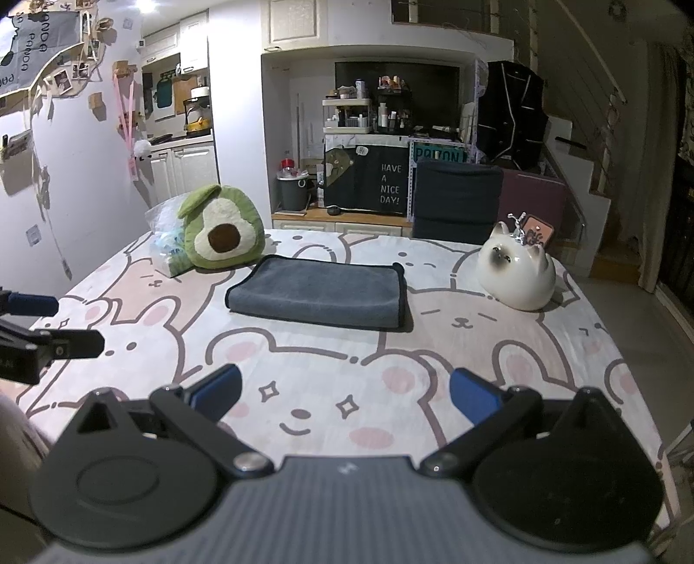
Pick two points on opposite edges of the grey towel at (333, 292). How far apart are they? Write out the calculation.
True span ≈ 29.9 cm
Edge pixels: (234, 286), (406, 297)
Span in the image = √((406 - 234)² + (297 - 286)²) = 172 px
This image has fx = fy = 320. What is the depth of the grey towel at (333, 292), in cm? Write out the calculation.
Depth = focal length · true span / span in the image = 320 · 29.9 / 172 = 55.6 cm
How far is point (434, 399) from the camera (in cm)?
37.6
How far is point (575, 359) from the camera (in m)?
0.410
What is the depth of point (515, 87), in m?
1.496
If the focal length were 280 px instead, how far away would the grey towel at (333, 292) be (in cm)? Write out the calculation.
Depth = focal length · true span / span in the image = 280 · 29.9 / 172 = 48.7 cm
